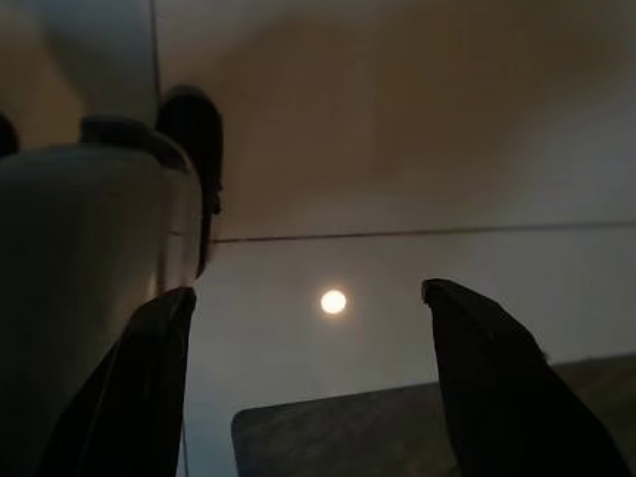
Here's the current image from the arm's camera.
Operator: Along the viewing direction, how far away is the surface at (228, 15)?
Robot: The range from the camera to the surface at (228, 15) is 56 centimetres.
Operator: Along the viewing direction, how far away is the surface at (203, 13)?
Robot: The range from the camera to the surface at (203, 13) is 55 centimetres.
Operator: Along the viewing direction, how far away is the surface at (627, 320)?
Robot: The range from the camera to the surface at (627, 320) is 72 centimetres.
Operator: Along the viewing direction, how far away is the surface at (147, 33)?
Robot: The range from the camera to the surface at (147, 33) is 54 centimetres.
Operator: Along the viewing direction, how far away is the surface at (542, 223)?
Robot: The range from the camera to the surface at (542, 223) is 68 centimetres.
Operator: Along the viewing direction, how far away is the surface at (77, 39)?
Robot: The range from the camera to the surface at (77, 39) is 53 centimetres.
